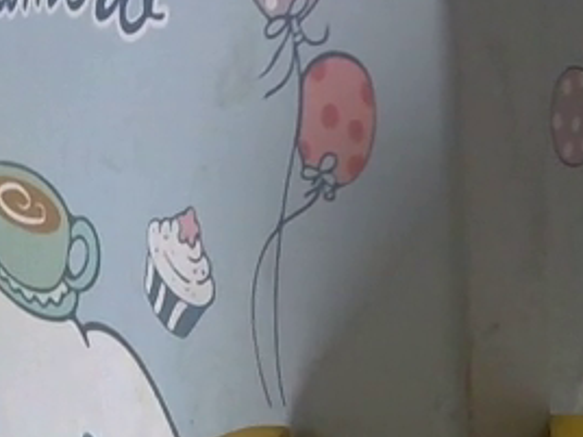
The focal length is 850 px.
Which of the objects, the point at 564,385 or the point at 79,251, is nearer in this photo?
the point at 564,385

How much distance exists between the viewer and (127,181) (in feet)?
0.367

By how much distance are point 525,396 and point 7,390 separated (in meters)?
0.096

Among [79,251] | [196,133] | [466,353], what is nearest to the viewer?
[466,353]

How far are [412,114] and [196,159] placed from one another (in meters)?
0.033

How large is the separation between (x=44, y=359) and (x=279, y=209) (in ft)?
0.204

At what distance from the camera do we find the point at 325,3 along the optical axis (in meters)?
0.081

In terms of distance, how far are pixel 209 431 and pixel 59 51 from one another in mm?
55

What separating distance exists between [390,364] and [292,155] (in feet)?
0.076

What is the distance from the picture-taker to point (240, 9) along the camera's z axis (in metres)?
0.090

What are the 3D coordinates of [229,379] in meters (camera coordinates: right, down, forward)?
(-0.007, 0.018, 0.101)

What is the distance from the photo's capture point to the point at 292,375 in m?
0.093

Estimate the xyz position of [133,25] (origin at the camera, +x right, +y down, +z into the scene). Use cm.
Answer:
(-1.9, -2.4, 10.6)

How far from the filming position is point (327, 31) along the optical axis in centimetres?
8.1

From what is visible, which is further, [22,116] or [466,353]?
[22,116]

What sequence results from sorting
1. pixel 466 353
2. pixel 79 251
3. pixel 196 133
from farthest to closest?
pixel 79 251, pixel 196 133, pixel 466 353

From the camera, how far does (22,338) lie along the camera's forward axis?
141 mm

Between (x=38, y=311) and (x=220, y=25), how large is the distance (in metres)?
0.063

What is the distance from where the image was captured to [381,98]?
7.7cm

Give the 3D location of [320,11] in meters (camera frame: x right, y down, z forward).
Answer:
(0.003, -0.020, 0.082)

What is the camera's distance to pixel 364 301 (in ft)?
0.271

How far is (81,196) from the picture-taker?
121 millimetres

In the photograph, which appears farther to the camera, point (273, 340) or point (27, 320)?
point (27, 320)
